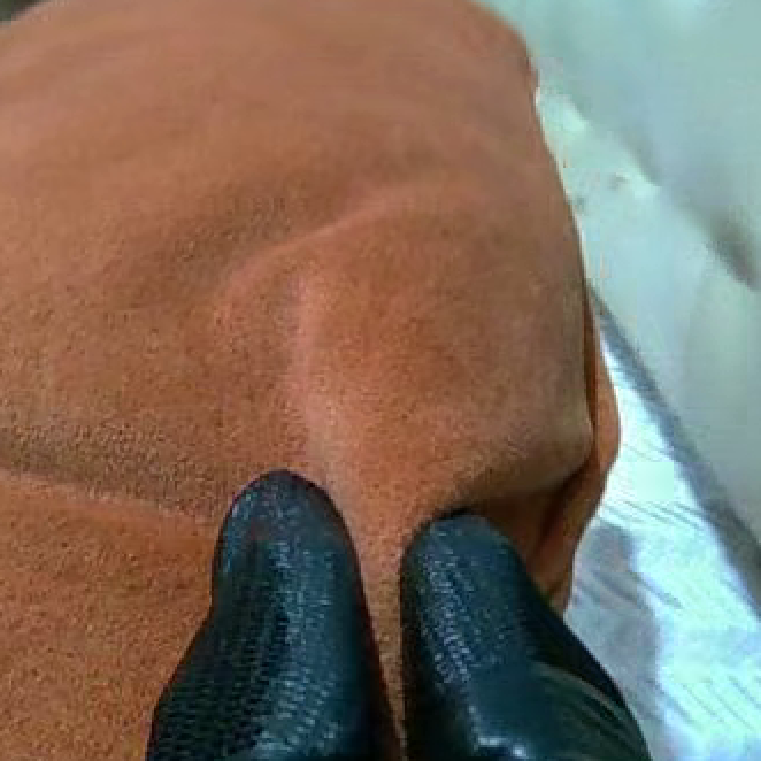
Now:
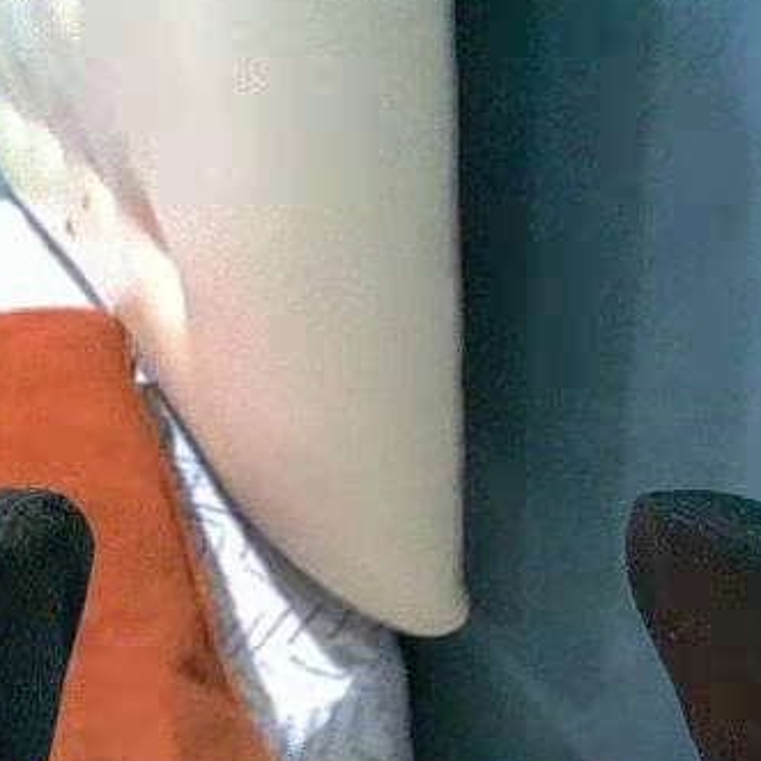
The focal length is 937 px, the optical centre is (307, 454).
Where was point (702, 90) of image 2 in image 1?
out of view
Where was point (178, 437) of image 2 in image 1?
[657, 433]
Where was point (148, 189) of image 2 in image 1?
[746, 198]
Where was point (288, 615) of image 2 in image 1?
out of view
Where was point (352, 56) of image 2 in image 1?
out of view
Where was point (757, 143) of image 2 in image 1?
out of view
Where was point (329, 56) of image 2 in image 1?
out of view
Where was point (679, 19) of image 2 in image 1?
out of view
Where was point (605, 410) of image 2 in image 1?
out of view
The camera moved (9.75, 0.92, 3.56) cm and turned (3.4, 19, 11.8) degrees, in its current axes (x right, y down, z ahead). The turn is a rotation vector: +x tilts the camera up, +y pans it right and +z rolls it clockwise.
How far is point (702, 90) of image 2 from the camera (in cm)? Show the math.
In image 1: out of view, so can't triangulate
Depth ≈ 28.0 cm
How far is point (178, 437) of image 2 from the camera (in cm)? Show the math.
In image 1: (657, 433)
Lens distortion: small
Without the rotation = (657, 433) rotated by (-3.4, -19, -11.8) degrees = (328, 453)
Shift in x = 328 - 178 = 150 px
Pixels from centre = 328 - 307 = 21 px
Depth = (focal length * move right - pixels from centre * move ahead) / shift = (937 * 9.75 - 21 * 3.56) / 150 = (9135.75 - 74.76) / 150 = 9060.99 / 150 = 60.4 cm
